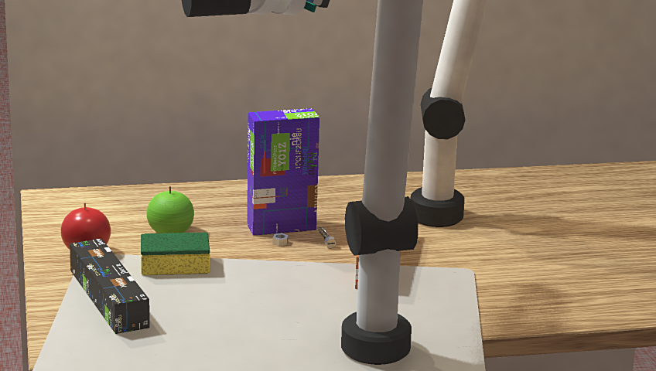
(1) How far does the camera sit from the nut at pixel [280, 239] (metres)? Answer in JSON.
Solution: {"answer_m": 2.15}
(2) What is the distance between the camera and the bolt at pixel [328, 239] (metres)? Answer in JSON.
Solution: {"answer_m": 2.15}
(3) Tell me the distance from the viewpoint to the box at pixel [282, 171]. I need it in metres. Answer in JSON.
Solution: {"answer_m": 2.16}
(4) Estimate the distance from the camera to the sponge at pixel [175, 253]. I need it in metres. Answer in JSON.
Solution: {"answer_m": 2.05}
